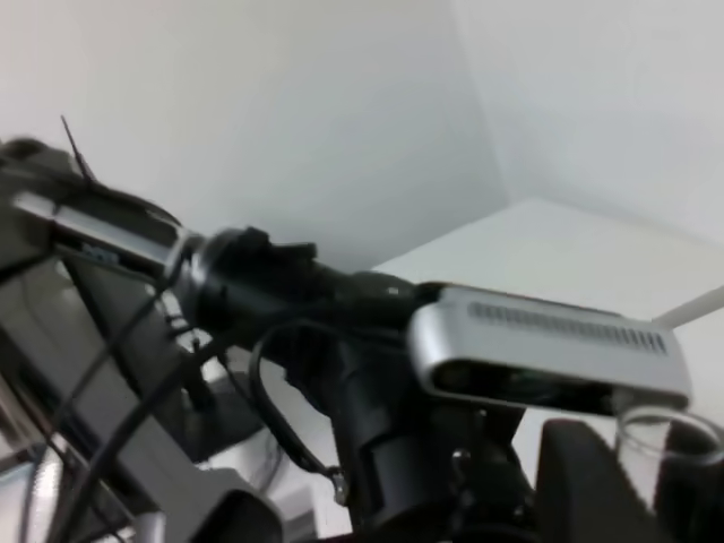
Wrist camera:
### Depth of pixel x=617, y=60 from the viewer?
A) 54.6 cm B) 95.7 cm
B) 95.7 cm

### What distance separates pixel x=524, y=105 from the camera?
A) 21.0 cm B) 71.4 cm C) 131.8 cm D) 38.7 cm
C) 131.8 cm

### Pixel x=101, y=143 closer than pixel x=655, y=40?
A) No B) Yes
A) No

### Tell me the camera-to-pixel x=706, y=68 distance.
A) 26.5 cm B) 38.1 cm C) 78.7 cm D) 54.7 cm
C) 78.7 cm

